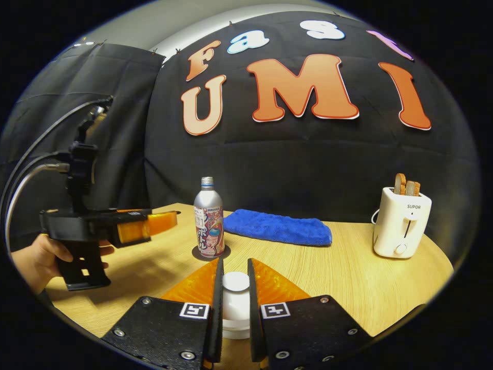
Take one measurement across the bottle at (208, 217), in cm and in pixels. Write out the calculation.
True size ≈ 5.4 cm
Edges: (195, 218), (222, 216)
Size in the image = √((222 − 195)² + (218 − 216)²) = 27 px
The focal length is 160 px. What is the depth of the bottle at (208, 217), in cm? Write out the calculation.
Depth = focal length × true size / size in the image = 160 × 5.4 / 27 = 32.0 cm
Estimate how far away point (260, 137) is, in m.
0.525
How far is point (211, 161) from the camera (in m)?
0.662
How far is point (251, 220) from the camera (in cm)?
52.9
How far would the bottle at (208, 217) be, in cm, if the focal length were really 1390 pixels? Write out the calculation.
Depth = focal length × true size / size in the image = 1390 × 5.4 / 27 = 278.0 cm
